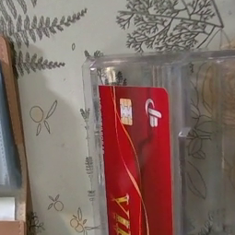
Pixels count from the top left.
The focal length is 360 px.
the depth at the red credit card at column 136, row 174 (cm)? It's 14.9 cm away.
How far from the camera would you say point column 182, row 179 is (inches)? Around 6.9 in.
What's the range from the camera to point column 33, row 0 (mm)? Point column 33, row 0 sits about 181 mm away.
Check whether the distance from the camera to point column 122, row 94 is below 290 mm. Yes
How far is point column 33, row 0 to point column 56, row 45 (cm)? Best guess: 2.5 cm.
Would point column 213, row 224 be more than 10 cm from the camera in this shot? Yes
